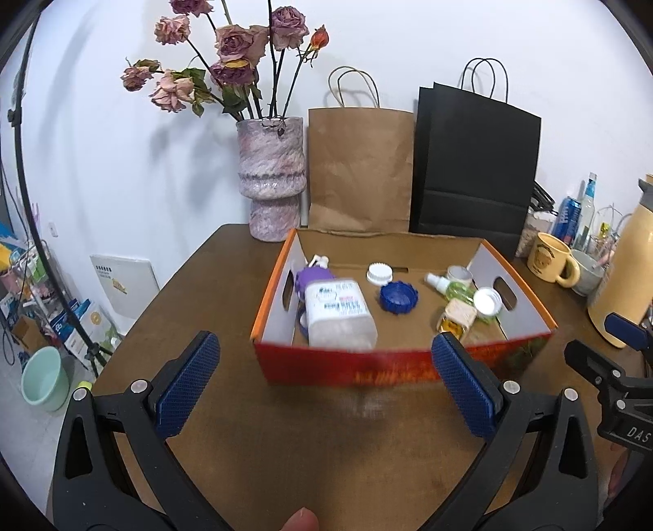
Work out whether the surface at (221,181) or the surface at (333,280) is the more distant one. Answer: It's the surface at (221,181).
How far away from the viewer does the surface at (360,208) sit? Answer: About 472 millimeters.
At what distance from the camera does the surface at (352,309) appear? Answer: The surface at (352,309) sits about 241 millimeters away.
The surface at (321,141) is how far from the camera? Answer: Roughly 443 millimeters.
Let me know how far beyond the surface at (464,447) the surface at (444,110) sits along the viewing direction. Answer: Something like 180 millimeters.
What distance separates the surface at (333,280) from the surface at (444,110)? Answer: Around 338 millimeters, point to point.
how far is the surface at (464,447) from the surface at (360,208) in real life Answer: That's roughly 421 millimeters.
